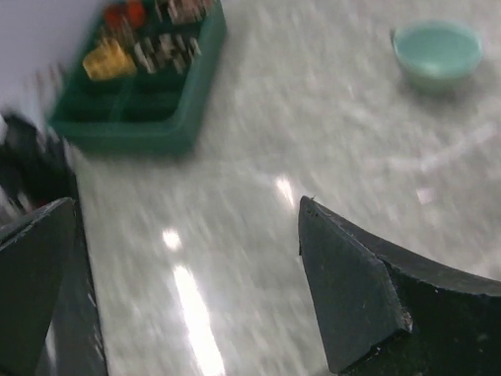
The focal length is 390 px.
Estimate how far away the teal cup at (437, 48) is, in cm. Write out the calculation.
Actual size ≈ 9.4 cm
Edges: (429, 20), (450, 89)
Apparent size = √((450 - 429)² + (89 - 20)²) = 72 px
Depth = focal length · actual size / apparent size = 390 · 9.4 / 72 = 50.9 cm
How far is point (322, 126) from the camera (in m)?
0.530
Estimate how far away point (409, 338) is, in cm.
7.0
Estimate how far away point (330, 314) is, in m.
0.112
